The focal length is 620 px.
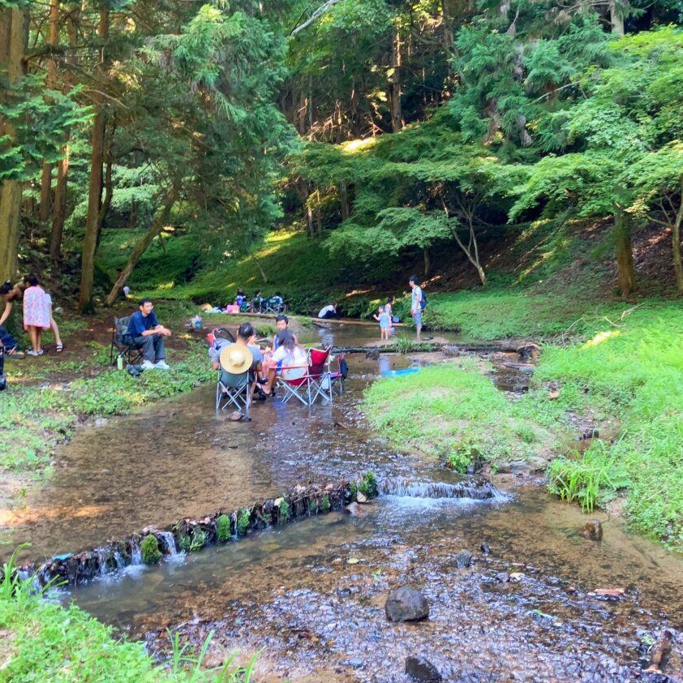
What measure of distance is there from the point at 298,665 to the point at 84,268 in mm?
14309

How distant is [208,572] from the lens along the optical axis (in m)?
4.69

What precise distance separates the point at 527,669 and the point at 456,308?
17.2 metres

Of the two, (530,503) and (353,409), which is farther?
(353,409)

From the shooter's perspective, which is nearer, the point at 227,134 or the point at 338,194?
the point at 227,134

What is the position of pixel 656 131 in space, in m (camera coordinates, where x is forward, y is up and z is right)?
(12.47, 4.30, 6.46)

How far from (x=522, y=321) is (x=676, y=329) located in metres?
5.81

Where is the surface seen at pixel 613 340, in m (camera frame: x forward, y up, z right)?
(11.55, 0.02, 5.15)

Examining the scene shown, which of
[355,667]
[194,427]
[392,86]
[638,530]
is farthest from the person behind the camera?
[392,86]

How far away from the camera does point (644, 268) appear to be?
57.3 feet

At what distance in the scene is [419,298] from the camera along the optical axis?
17.2 metres

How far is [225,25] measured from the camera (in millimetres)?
10418

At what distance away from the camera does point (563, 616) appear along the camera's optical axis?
398 centimetres

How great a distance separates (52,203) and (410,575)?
20.6 m

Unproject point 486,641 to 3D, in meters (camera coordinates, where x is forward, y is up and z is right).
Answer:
(3.75, -1.82, 0.88)

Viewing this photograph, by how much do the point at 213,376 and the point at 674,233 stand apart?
35.2ft

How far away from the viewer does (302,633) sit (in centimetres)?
385

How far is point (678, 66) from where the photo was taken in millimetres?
12039

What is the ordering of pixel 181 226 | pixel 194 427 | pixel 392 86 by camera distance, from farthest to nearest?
pixel 392 86 → pixel 181 226 → pixel 194 427

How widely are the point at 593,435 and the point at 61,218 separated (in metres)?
15.7

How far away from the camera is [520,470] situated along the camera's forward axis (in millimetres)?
6700

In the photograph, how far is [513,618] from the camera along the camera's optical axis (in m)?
3.98

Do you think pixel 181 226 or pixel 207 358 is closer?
pixel 207 358
